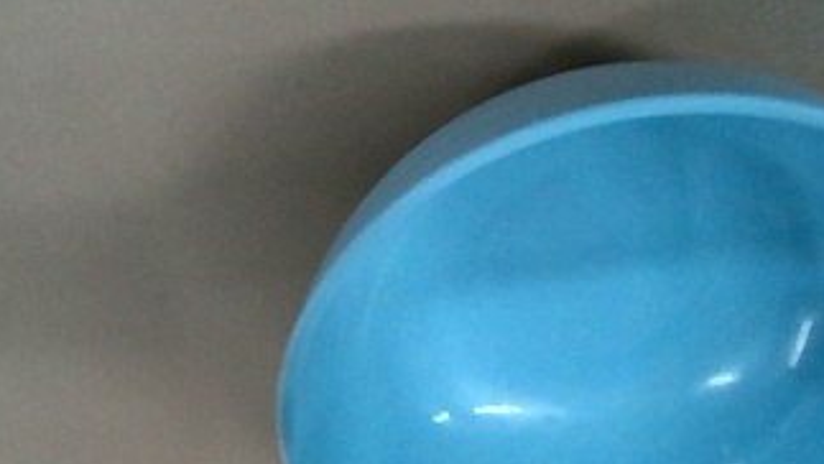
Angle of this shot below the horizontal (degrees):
58
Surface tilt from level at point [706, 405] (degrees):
33
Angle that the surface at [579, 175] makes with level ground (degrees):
7
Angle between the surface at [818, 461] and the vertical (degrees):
28
